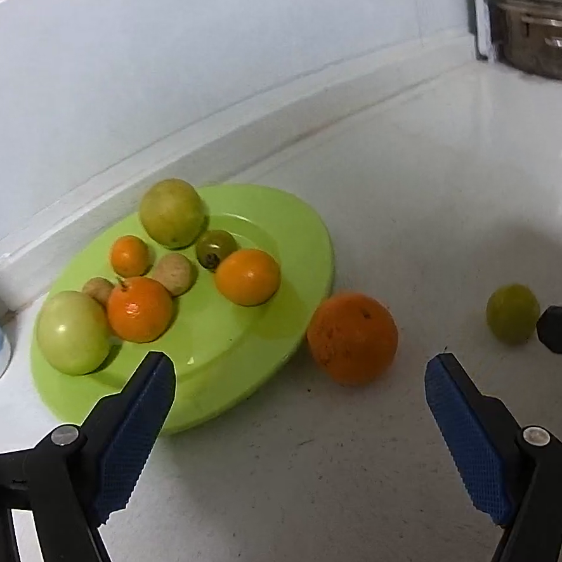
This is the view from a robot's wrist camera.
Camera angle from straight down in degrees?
48 degrees

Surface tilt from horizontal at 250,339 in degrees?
18 degrees

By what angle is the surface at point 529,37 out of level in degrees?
84 degrees

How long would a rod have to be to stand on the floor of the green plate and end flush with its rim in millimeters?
15 mm

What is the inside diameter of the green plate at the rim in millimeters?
195 mm

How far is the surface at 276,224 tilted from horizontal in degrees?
20 degrees

